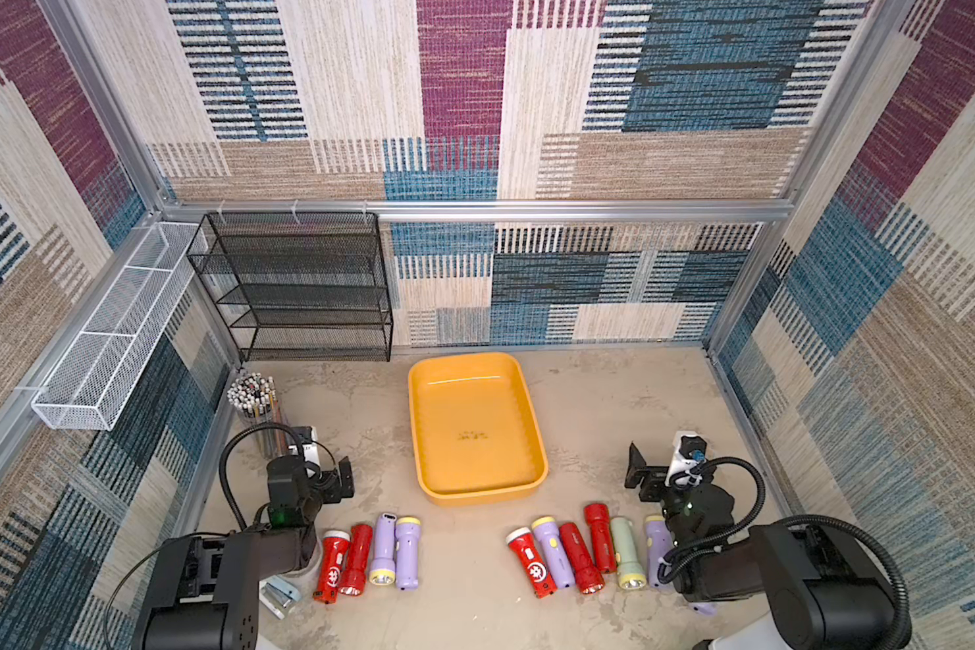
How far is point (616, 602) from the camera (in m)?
0.851
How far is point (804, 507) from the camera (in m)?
0.961
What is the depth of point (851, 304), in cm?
82.7
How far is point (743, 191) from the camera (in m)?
0.964
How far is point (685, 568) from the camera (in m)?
0.707
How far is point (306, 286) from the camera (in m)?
1.119
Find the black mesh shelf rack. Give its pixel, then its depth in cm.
(291, 287), 111.7 cm
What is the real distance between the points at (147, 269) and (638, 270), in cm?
97.2
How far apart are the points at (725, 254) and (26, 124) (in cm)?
122.3
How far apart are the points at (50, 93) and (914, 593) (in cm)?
143.5
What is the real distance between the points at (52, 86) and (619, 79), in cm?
84.4
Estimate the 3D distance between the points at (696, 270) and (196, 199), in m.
1.043
